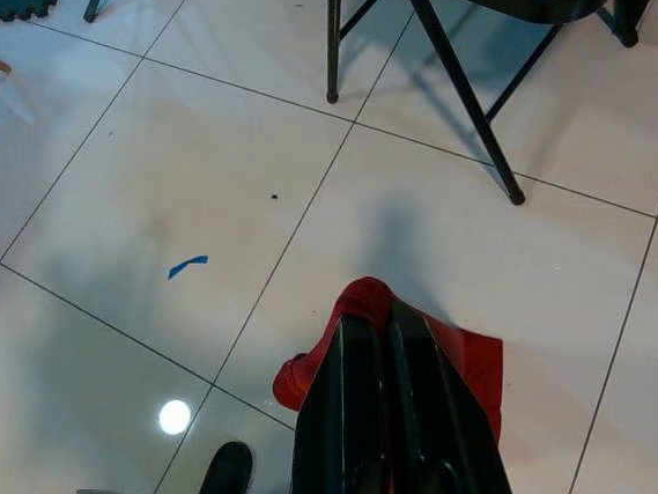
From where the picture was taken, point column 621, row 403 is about 656 mm away.
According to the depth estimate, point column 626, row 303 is 699 mm from the camera.
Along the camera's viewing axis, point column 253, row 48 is 1041 mm out.
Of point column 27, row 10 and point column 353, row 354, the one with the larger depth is point column 27, row 10.
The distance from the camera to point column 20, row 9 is 1172 mm.
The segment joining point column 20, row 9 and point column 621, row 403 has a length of 1532 mm.
